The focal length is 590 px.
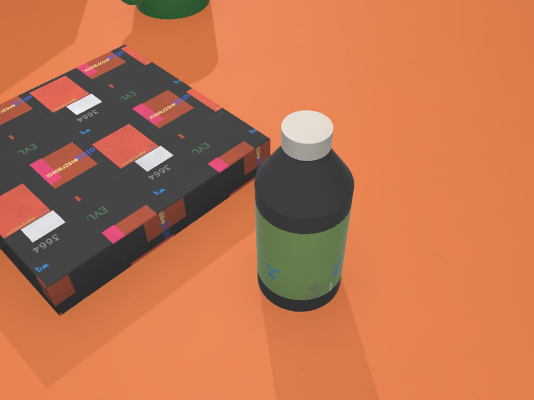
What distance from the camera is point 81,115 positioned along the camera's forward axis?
0.525 m

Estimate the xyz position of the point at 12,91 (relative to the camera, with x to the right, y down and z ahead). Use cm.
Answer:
(-26.1, -11.2, 61.0)

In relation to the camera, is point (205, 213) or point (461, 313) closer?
point (461, 313)

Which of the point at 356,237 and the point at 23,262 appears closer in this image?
the point at 23,262

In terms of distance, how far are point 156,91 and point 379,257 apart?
0.254 m

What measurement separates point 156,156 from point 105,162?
0.135 ft

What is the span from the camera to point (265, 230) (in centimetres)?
37.9

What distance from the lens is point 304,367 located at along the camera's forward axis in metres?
0.397

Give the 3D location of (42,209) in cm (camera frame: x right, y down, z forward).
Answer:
(-16.9, 0.7, 44.8)

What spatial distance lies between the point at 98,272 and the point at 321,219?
177 millimetres

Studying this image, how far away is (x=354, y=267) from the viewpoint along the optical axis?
45.4 centimetres

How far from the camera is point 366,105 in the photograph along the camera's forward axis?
0.590m

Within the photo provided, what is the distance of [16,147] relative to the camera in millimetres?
497

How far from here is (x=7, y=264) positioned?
45.8cm

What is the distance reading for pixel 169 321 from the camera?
0.422 metres

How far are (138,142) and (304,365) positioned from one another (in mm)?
231

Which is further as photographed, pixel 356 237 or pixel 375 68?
pixel 375 68
